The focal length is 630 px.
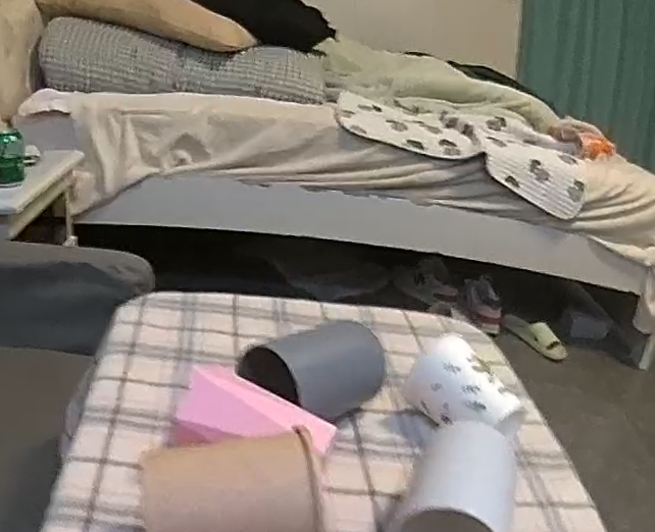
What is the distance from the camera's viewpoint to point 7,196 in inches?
42.62

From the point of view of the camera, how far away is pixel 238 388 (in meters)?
0.387

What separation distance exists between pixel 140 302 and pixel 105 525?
32.1 cm

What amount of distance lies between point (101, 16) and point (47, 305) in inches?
48.57

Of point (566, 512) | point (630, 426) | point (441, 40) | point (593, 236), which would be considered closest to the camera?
point (566, 512)

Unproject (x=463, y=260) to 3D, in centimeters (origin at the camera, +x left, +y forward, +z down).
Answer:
(-44.8, 204.4, -3.6)

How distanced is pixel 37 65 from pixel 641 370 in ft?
6.887

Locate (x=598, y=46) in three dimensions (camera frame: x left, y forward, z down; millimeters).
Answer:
(-1527, 3090, -1275)

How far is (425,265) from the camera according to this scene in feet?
6.608

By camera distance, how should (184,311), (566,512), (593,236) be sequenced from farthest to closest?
(593,236) → (184,311) → (566,512)

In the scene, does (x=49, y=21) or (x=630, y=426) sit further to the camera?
(x=49, y=21)

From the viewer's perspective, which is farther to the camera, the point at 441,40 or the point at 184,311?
the point at 441,40

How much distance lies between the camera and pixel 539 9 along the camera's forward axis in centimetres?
300.8

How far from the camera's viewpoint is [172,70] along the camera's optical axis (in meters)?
1.689

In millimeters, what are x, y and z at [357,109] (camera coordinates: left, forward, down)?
(-102, 1758, -447)

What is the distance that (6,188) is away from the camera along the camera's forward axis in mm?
1119

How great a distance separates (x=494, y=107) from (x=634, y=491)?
122.1 cm

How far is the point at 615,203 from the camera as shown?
1708 millimetres

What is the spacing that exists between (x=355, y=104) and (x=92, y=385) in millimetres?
1479

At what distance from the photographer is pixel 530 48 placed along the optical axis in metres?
3.076

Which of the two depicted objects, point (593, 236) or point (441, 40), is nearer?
point (593, 236)

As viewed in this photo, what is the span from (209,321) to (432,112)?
149.4 cm

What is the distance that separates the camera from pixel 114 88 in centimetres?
165.4
